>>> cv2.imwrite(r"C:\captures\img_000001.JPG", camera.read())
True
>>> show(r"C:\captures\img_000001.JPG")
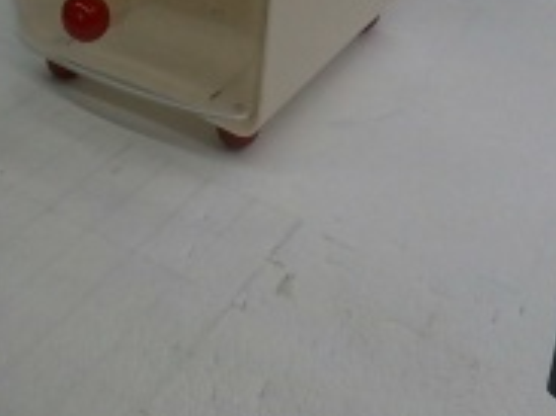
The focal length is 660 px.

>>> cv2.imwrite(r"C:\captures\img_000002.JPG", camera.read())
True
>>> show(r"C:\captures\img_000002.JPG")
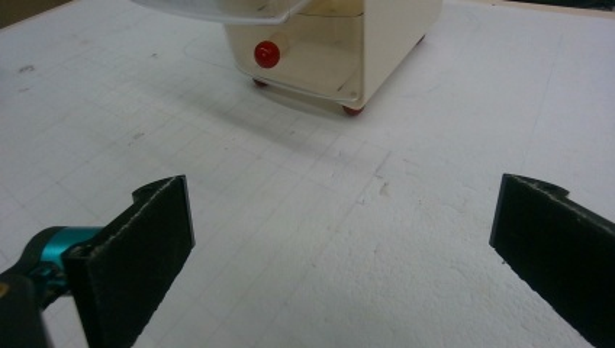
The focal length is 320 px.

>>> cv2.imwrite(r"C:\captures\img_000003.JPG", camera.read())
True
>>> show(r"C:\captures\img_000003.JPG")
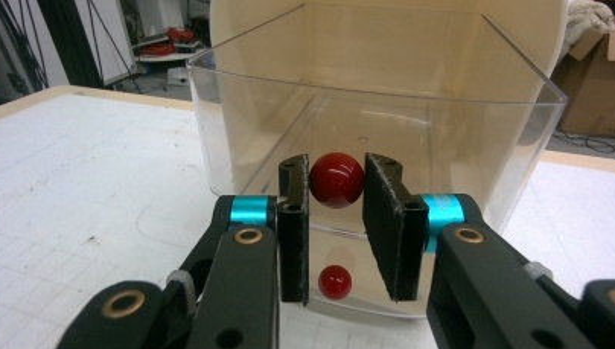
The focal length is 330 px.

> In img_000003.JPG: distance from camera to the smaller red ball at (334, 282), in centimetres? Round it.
From the lens, the smaller red ball at (334, 282) is about 16 centimeters away.
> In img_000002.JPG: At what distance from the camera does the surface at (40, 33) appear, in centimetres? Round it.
The range from the camera to the surface at (40, 33) is 44 centimeters.
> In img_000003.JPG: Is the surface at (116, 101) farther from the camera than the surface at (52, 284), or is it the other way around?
Of the surface at (116, 101) and the surface at (52, 284), the one with the larger depth is the surface at (116, 101).
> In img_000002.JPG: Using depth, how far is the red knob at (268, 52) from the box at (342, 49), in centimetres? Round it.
The red knob at (268, 52) and the box at (342, 49) sit about 5 centimeters from each other.
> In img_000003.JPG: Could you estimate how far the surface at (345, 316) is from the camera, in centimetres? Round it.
The distance between the lens and the surface at (345, 316) is 21 centimeters.
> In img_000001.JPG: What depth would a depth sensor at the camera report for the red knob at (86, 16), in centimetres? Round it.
The distance between the camera and the red knob at (86, 16) comes out to 22 centimeters.
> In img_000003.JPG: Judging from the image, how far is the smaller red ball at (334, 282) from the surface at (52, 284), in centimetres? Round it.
The estimated distance from the surface at (52, 284) to the smaller red ball at (334, 282) is 20 centimeters.
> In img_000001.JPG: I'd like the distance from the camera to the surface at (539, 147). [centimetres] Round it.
The camera sees the surface at (539, 147) at a depth of 29 centimeters.
